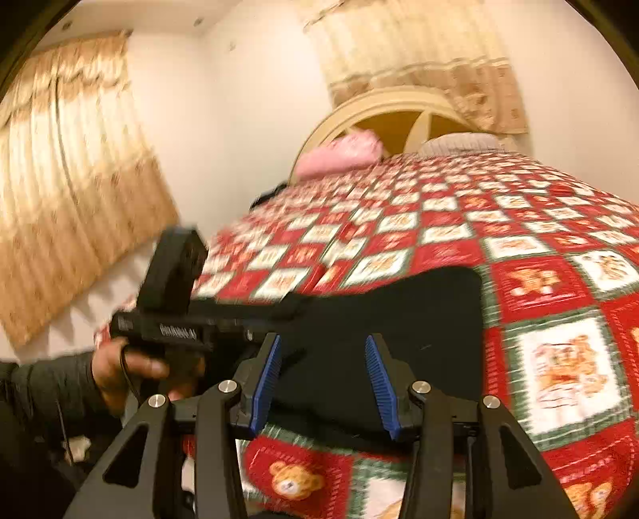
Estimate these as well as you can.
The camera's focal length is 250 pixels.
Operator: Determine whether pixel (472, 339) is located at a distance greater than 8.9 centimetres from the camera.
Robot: Yes.
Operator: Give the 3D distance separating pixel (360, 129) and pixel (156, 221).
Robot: 163.4 centimetres.
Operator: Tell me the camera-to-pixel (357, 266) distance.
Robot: 35.8 centimetres.
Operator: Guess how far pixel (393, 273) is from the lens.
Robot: 27.9 centimetres.
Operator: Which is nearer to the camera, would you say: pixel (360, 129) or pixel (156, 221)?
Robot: Pixel (156, 221).
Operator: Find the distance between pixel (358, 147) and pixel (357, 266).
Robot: 135.5 centimetres.
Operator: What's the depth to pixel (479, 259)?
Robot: 22.7 centimetres.
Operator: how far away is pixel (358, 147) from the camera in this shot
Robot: 143.0 centimetres.
